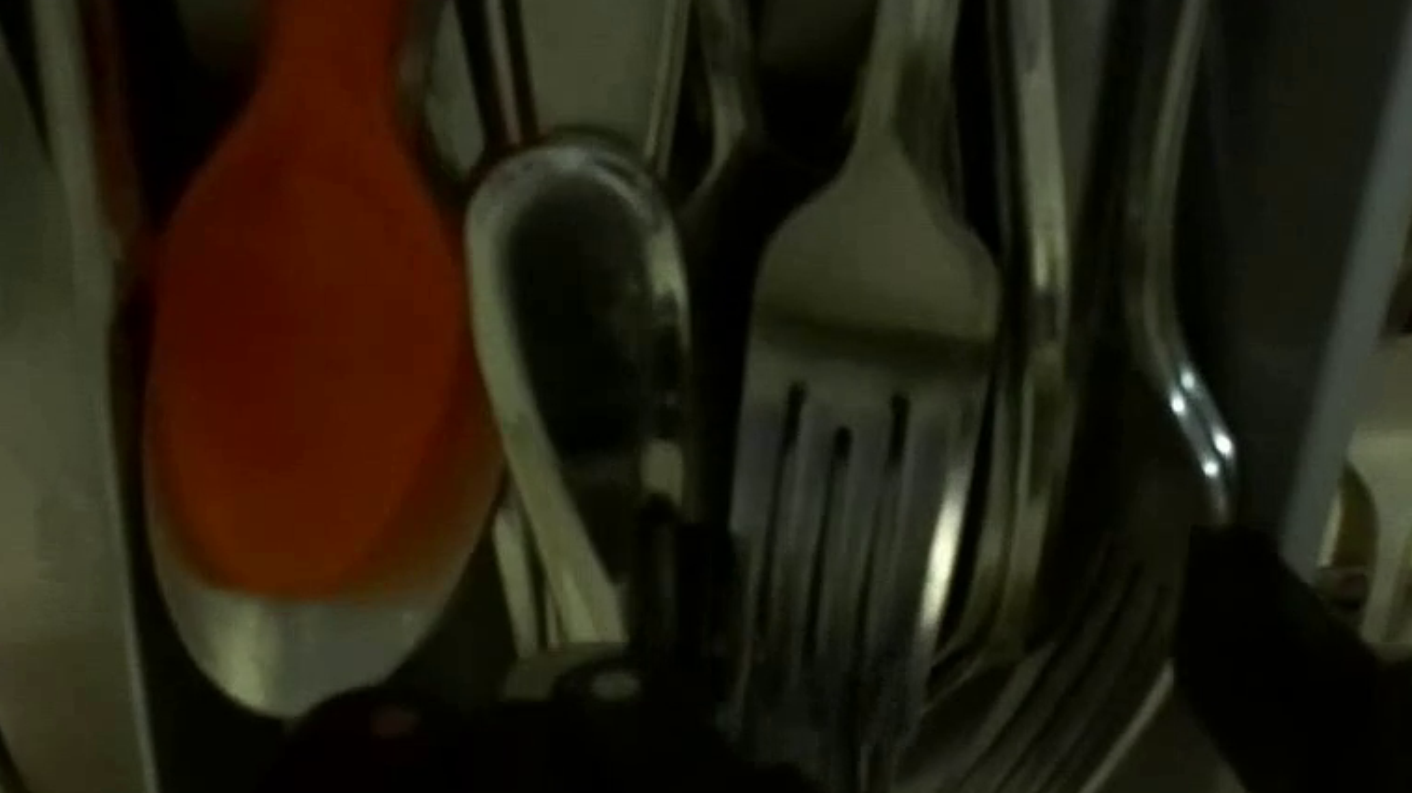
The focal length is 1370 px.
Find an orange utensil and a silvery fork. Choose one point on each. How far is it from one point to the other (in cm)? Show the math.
Orange utensil: pixel (321, 460), depth ~ 15.1 cm
Silvery fork: pixel (876, 274), depth ~ 15.8 cm
Offset across the image ~ 6.6 cm
Depth offset = 15.8 - 15.1 = 0.7 cm
Total distance = sqrt(offset across the image**2 + depth offset**2) = sqrt(6.6**2 + 0.7**2) = 6.6 cm
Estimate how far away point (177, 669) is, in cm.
16.9
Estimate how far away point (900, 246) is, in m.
0.157
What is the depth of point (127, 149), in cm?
13.7
